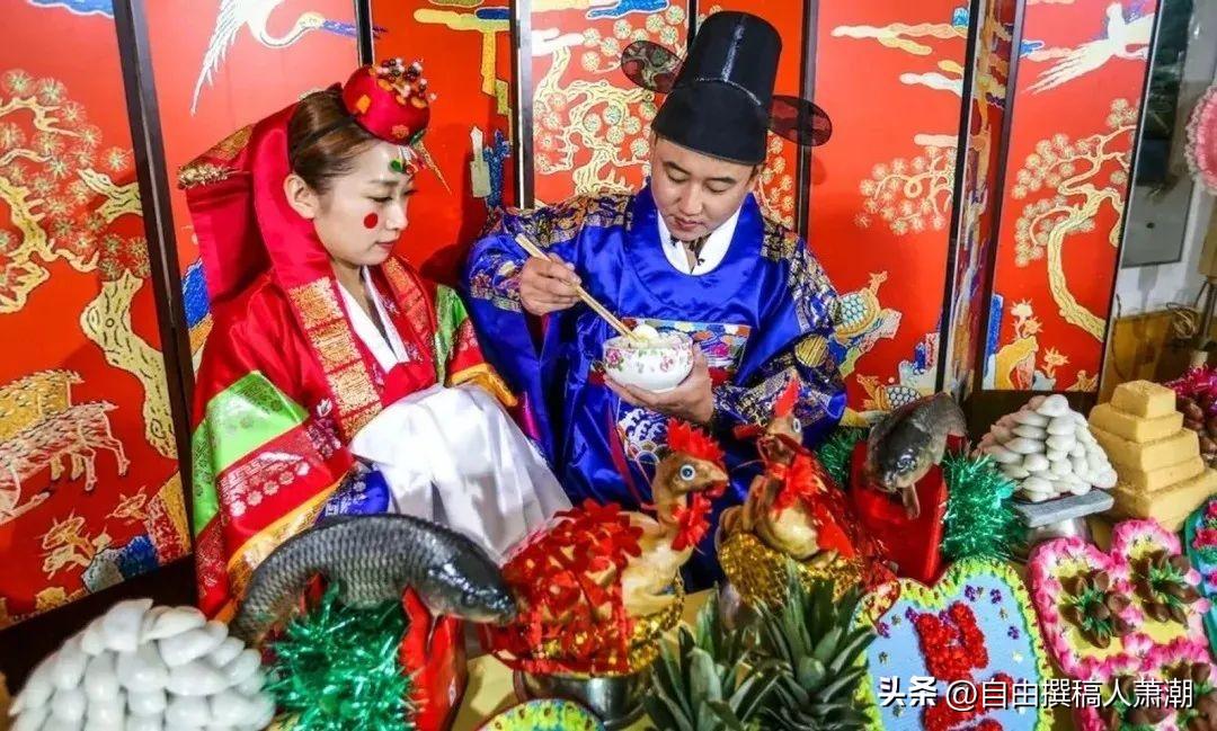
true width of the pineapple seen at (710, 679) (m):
0.143
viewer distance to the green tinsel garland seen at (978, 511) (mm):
1524
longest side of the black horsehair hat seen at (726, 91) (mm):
328
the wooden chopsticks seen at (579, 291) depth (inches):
64.0
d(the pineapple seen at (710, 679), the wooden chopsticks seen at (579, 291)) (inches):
26.7
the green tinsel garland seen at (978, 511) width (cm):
9.6
